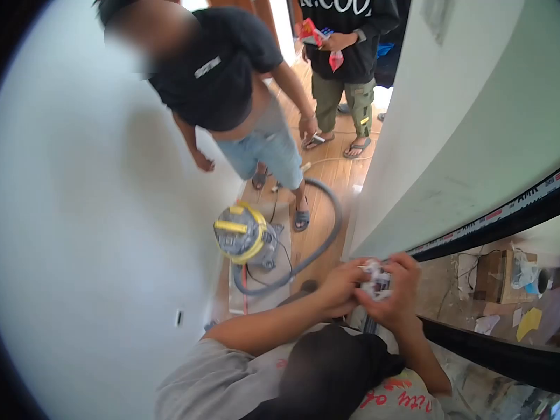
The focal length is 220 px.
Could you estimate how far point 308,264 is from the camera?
1357mm

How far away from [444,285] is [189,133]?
6.088 ft

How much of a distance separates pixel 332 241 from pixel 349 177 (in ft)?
1.565

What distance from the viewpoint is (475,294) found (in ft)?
3.433

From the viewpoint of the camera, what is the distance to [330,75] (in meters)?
0.911

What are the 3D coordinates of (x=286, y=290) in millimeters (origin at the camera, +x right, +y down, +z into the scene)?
(36, 519, 1327)

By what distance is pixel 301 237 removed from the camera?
1.407 meters

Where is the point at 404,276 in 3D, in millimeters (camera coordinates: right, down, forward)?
(187, 102, 277)

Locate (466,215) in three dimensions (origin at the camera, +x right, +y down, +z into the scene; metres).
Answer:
(0.374, 0.009, 0.312)

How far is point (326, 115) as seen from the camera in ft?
4.261

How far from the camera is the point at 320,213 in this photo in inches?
56.97

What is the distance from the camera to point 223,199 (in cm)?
150.3

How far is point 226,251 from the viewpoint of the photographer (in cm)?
105.6

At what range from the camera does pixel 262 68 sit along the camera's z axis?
526 mm
